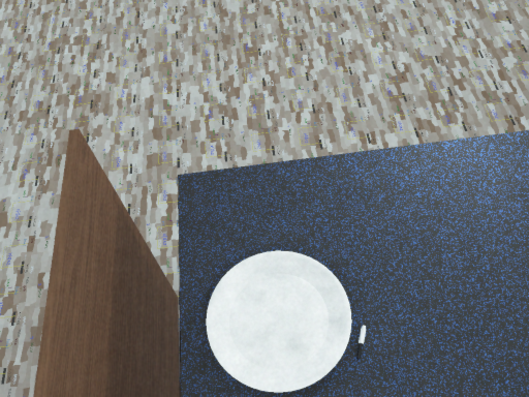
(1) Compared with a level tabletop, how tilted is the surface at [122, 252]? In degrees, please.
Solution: 90
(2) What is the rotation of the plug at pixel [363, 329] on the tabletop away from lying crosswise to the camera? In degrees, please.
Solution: 74
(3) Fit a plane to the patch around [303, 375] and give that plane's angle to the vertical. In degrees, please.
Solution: 65
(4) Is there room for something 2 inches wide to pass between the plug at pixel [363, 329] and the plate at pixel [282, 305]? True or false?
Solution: false
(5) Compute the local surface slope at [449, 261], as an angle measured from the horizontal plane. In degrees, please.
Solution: 0
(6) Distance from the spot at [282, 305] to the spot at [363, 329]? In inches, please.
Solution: 6
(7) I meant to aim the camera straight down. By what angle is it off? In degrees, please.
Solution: 33
